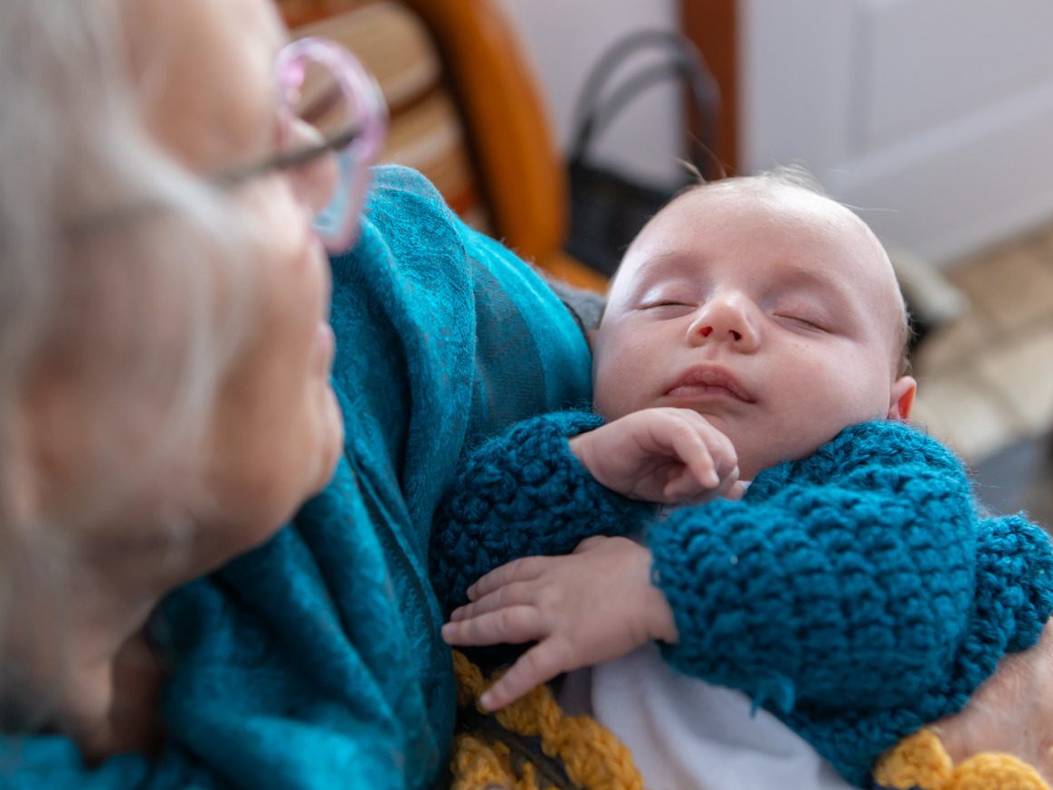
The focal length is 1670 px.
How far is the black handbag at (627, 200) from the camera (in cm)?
110.6
